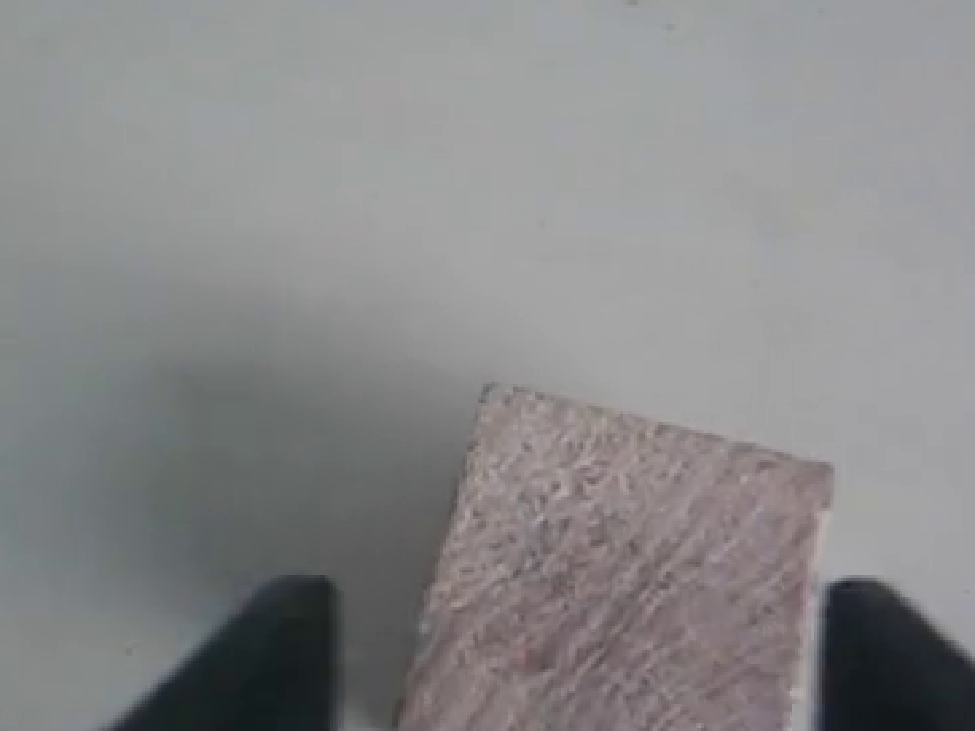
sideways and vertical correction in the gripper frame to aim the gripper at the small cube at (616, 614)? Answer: right: 0.2 inches, down: 0.8 inches
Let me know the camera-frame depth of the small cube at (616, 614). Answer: 6.4 inches
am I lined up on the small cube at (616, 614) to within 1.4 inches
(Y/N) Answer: Y
